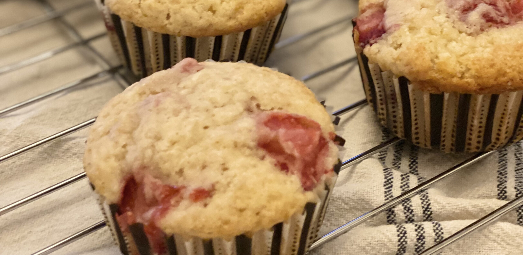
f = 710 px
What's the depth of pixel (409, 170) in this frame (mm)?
I'd say 258 millimeters.
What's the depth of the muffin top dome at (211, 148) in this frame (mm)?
I'd say 202 millimeters.
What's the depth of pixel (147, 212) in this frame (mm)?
I'd say 196 millimeters.
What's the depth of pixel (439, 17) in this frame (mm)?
I'd say 237 millimeters.
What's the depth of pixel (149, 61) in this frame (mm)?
I'd say 280 millimeters.
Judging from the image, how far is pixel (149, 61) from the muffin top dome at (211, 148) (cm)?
9.0 centimeters
